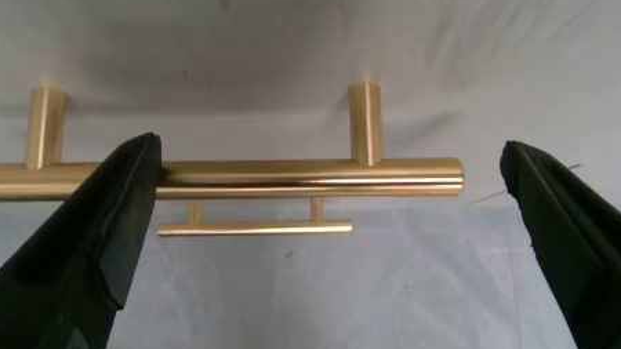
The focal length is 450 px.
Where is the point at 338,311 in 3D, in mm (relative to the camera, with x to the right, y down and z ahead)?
(32, 157, 523)

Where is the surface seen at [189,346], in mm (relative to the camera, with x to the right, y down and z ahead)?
(-135, 192, 504)

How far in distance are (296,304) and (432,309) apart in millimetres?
158

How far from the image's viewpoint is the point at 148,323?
507mm

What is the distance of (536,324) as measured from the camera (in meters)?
0.530

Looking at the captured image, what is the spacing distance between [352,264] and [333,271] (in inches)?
0.95

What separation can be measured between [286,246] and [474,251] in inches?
8.80

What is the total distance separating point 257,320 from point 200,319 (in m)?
0.064

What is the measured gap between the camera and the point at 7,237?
0.520 m

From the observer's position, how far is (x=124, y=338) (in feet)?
1.639

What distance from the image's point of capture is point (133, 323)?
1.655 ft

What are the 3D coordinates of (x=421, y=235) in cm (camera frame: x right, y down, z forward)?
(13.2, 7.2, 54.5)

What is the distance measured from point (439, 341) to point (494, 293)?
87 millimetres

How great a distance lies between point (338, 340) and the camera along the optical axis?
0.516 m

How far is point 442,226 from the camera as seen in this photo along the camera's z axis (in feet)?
1.798

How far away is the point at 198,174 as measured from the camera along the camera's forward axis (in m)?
0.158

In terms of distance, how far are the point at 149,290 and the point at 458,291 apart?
358 mm

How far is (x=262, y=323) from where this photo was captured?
1.688ft
